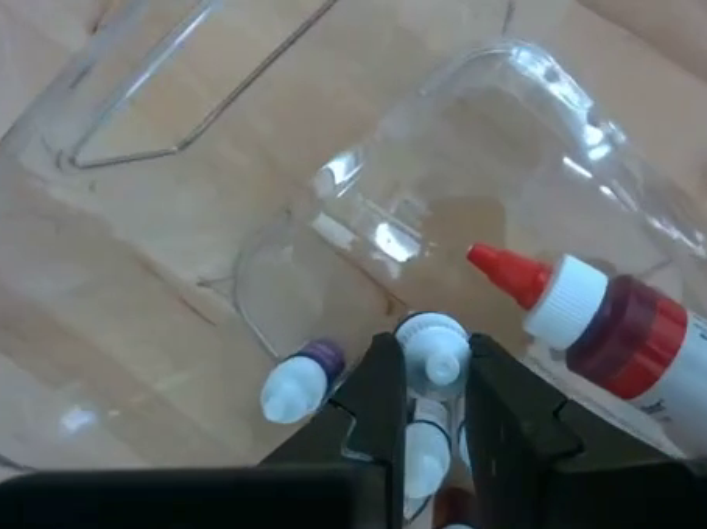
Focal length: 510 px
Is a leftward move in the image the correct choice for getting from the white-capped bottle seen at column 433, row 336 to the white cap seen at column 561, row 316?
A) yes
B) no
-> B
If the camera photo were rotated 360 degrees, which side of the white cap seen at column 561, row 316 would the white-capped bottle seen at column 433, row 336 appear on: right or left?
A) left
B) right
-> A
